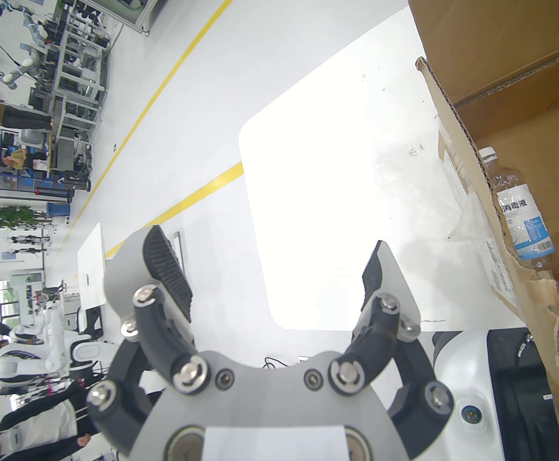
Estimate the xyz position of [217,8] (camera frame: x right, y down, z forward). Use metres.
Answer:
(-0.457, -1.884, 1.619)

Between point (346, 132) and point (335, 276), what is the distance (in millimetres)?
307

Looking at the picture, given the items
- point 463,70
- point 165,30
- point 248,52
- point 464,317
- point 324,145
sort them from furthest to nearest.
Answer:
point 165,30
point 248,52
point 324,145
point 464,317
point 463,70

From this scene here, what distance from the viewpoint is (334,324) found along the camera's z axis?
1.474 feet

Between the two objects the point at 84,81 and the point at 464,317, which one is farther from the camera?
the point at 84,81

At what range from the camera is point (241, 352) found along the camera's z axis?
1438 mm

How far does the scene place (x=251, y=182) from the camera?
59.4cm

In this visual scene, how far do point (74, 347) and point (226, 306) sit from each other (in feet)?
3.707

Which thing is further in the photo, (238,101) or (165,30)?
(165,30)

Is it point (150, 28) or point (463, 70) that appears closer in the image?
point (463, 70)

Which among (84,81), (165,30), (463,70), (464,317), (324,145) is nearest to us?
(463,70)

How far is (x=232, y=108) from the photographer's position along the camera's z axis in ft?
4.945

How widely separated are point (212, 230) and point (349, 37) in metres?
1.449

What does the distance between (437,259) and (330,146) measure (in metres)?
0.302

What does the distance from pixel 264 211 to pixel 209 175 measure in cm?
125.3

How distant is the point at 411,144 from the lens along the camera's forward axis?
1.195ft

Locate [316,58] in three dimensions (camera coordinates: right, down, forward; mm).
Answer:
(249, -970, 1121)

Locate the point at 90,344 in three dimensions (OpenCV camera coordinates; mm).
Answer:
(-1368, 837, 1476)

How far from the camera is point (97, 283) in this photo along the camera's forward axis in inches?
58.07

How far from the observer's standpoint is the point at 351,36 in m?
1.008

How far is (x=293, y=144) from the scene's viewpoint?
1.677 feet

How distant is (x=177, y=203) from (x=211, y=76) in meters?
1.105

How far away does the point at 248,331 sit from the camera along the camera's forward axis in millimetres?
1407
